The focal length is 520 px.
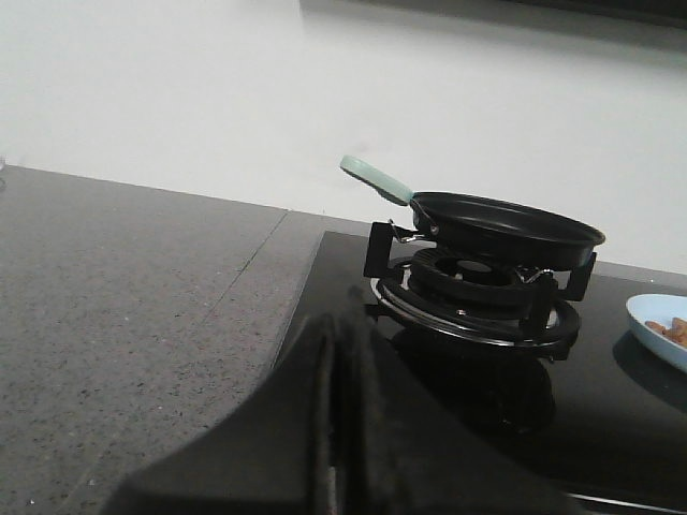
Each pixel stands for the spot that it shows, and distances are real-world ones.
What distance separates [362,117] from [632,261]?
42.9cm

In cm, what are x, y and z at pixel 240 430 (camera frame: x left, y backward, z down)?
(1.4, -6.9, 2.6)

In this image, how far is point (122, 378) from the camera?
0.979 ft

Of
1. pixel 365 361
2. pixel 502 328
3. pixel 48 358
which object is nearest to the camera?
pixel 365 361

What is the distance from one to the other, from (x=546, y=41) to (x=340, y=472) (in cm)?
69.6

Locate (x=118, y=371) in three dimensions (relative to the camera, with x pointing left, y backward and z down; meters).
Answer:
(0.129, -0.303, 0.079)

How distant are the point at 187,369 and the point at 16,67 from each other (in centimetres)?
60.9

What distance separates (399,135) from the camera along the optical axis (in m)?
0.712

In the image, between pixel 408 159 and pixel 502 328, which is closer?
pixel 502 328

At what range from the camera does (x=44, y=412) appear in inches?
10.27

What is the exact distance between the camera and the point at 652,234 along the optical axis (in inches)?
28.82

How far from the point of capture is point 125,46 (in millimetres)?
697

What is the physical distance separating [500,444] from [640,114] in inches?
22.47

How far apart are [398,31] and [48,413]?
58.0 cm

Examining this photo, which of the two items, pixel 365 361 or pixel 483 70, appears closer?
pixel 365 361

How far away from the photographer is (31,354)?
12.13 inches

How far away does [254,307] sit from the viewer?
1.359 feet

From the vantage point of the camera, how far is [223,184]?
0.745m

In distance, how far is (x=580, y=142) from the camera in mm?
702

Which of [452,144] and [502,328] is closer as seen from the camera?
[502,328]

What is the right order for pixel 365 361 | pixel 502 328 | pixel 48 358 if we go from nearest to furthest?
pixel 365 361
pixel 48 358
pixel 502 328

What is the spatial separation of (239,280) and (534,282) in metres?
0.244

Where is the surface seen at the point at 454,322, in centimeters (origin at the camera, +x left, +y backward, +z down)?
(-8.4, -40.3, 6.8)
